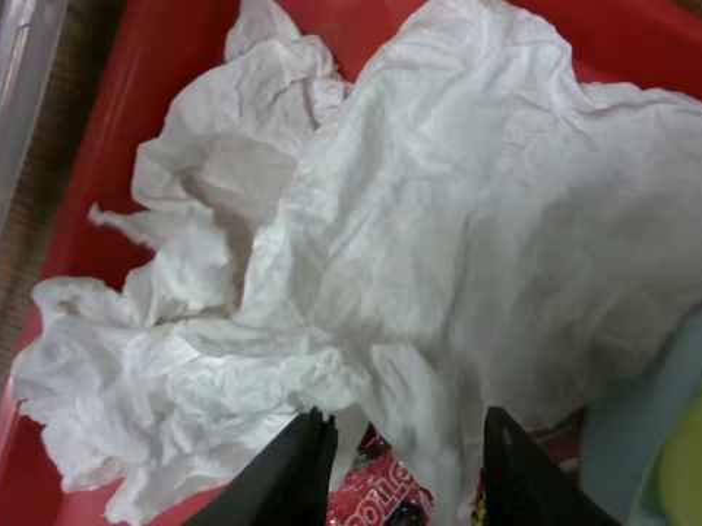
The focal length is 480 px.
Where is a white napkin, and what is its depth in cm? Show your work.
Position in the image: (519, 209)
Opposite edges: (167, 120), (566, 414)
Size in pixels = sqrt((566 - 167)**2 + (414 - 120)**2) = 496 px
Actual size ~ 10.7 cm
Depth = focal length * actual size / size in pixels = 480 * 10.7 / 496 = 10.4 cm
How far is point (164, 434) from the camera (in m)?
0.095
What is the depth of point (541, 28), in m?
0.102
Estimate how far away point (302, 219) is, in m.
0.093
